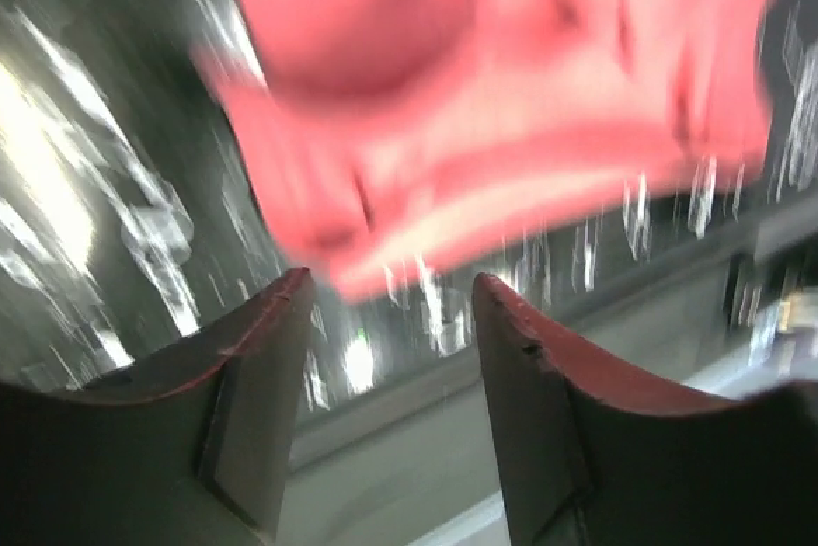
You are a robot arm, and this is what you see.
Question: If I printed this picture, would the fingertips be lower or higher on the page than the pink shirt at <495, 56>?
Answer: Lower.

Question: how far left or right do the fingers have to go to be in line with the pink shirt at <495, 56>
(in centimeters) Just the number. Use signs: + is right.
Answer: 5.0

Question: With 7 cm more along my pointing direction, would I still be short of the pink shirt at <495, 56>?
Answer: Yes.

